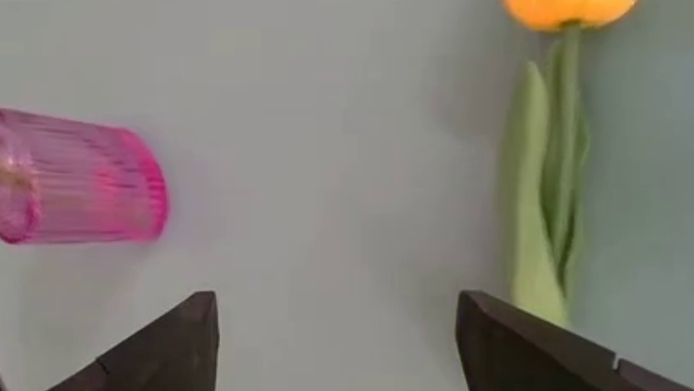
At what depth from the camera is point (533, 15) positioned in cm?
15.1

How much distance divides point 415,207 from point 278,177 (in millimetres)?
62

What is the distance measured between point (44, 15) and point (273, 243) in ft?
0.735

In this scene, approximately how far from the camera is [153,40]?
0.874 feet

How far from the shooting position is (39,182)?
202 millimetres

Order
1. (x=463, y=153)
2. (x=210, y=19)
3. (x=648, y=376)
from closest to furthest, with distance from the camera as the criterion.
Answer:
(x=648, y=376), (x=463, y=153), (x=210, y=19)

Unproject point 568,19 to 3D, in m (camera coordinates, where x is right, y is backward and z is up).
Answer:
(0.057, -0.149, 0.046)

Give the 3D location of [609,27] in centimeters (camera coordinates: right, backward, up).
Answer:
(7.5, -16.6, 4.8)

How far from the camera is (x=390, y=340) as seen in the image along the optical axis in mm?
195

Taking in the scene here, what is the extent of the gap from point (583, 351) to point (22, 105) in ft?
1.162

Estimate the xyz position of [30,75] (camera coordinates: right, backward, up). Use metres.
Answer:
(-0.198, -0.324, 0.075)

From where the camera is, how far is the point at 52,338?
0.301 m

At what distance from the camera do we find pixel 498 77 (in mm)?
181

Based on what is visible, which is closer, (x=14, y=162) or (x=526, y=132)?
(x=526, y=132)

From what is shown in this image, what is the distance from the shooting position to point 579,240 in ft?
0.538

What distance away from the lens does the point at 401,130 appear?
0.646 feet

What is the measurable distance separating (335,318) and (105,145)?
0.132m

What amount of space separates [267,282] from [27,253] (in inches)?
7.50

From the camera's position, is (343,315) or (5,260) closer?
(343,315)

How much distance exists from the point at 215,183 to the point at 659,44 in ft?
0.562

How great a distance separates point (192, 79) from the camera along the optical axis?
0.825 feet

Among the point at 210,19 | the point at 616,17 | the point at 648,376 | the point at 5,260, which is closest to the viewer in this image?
the point at 648,376

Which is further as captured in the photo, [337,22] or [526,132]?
[337,22]
